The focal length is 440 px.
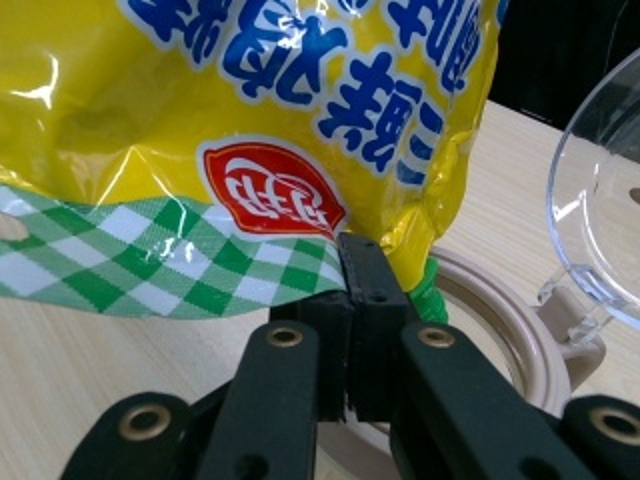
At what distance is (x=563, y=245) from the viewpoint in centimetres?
13.6

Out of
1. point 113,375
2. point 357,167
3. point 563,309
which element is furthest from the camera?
point 113,375

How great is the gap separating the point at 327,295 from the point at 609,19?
1.931m

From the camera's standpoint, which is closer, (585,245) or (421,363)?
(421,363)

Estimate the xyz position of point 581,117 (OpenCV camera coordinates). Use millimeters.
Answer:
(78, -37, 134)

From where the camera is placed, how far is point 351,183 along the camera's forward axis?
10.2cm

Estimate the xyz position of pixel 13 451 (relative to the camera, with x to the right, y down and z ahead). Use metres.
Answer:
(-0.120, 0.082, 0.160)

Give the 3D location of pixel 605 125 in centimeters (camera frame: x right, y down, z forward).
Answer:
(8.5, -3.4, 13.4)

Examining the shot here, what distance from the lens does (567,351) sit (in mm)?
133

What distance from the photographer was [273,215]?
9.4 cm

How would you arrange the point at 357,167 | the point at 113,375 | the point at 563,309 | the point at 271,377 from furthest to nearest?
the point at 113,375 → the point at 563,309 → the point at 357,167 → the point at 271,377

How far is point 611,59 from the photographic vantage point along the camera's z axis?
5.222 ft

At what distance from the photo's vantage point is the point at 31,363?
18.8cm

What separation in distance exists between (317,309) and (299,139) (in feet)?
0.126

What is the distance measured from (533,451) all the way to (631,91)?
0.397ft

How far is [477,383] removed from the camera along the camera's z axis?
0.204 ft

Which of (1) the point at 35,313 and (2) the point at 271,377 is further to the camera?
(1) the point at 35,313

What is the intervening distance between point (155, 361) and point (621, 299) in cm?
18.4

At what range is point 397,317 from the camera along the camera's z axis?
79 millimetres

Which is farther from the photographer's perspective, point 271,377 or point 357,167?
point 357,167

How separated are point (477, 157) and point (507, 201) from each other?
0.073 metres

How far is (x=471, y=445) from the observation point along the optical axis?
5.1 centimetres
